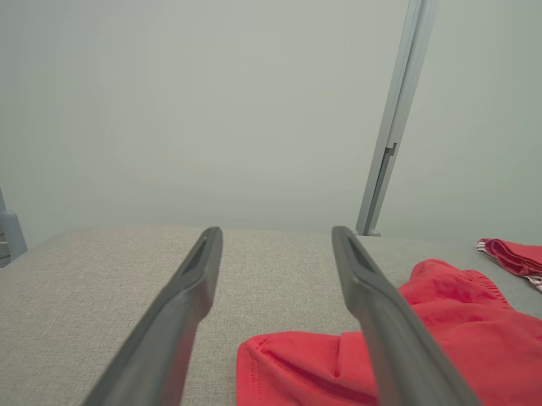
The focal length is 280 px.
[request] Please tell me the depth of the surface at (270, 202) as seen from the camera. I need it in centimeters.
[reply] 75.8
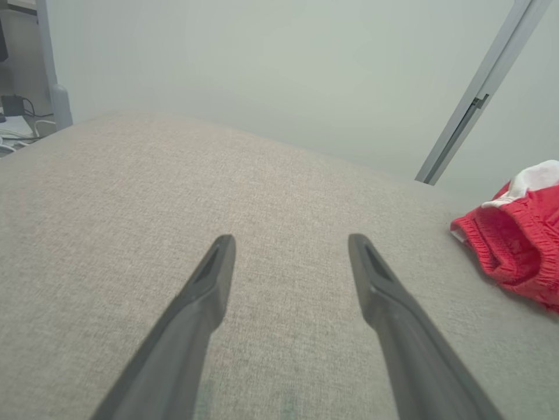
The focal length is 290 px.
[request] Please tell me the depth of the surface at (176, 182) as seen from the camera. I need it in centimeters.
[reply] 28.8
